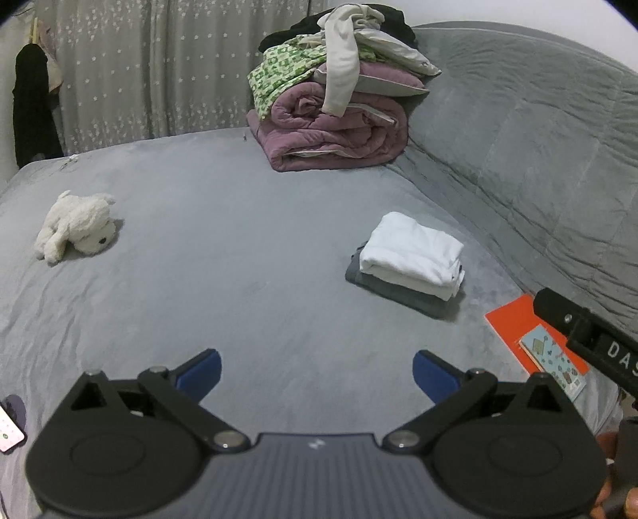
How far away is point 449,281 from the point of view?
0.438 meters

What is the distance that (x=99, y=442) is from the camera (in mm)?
47

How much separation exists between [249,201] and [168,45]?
195.1 centimetres

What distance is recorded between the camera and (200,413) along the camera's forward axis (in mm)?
68

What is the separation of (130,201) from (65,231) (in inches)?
11.50

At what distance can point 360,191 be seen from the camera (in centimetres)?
86.7

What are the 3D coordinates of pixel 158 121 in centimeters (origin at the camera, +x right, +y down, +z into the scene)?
(-124.2, -125.4, 186.7)

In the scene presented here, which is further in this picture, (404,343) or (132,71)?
(132,71)

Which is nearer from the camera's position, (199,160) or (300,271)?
(300,271)

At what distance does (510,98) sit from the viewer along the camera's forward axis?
0.574 metres

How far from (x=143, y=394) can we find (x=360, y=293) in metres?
0.483

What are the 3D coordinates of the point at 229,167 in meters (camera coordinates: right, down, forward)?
(-0.308, -0.402, 0.970)

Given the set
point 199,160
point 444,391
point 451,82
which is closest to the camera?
point 444,391

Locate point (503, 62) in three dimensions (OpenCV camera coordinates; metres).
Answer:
(0.541, -0.634, 0.558)

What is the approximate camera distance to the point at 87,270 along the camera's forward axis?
0.520m

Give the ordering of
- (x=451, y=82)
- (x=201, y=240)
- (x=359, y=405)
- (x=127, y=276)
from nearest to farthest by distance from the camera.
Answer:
(x=359, y=405) < (x=127, y=276) < (x=201, y=240) < (x=451, y=82)

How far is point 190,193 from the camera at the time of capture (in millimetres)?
799

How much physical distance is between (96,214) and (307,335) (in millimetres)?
545

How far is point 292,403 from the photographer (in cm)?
37.2

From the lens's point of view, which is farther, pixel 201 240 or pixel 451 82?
pixel 451 82

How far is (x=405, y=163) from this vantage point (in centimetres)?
99.3

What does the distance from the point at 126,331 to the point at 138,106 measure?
2.229 m

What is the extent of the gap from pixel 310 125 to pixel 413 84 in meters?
0.410
